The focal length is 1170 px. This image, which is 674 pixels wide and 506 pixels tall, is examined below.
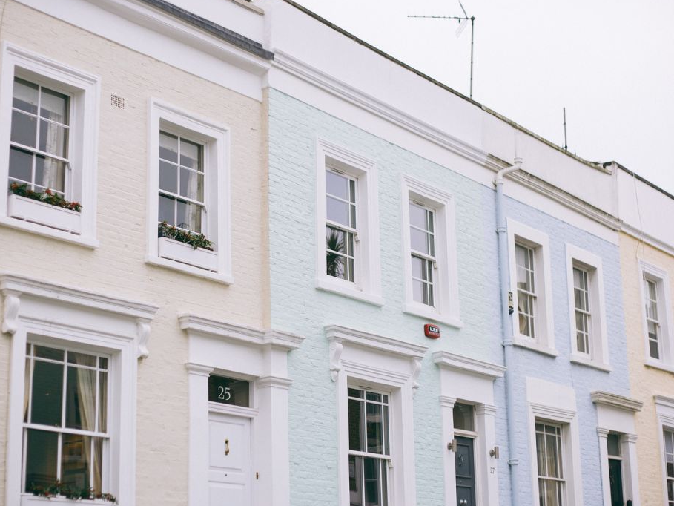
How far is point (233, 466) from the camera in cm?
1366

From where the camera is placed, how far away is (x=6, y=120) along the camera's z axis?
39.2 feet

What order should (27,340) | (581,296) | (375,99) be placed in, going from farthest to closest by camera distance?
(581,296) → (375,99) → (27,340)

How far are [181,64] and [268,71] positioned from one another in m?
1.44

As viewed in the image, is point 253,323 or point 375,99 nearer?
point 253,323

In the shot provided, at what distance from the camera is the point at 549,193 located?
20.1 metres

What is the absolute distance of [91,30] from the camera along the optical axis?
13.1 m

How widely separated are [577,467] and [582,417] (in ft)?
3.05

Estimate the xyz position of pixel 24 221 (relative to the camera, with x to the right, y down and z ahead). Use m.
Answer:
(-3.19, -0.32, 11.87)

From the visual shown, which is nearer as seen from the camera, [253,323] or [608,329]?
[253,323]

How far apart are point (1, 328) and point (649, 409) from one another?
44.6ft

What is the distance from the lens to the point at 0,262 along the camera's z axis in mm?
11591

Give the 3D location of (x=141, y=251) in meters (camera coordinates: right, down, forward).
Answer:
(-2.19, -0.01, 13.03)

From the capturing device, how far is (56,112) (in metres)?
12.8

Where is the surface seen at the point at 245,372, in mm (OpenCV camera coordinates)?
(-1085, 1424, 13859)

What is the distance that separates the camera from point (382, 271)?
16.2 m

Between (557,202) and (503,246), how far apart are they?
227 centimetres

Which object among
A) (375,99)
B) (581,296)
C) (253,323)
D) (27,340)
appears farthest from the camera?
(581,296)

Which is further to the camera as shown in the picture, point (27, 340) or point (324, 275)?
point (324, 275)

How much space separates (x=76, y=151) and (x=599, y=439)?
36.2ft

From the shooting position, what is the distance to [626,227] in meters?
22.1

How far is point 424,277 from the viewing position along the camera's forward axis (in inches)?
682

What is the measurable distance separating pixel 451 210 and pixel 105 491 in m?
7.74
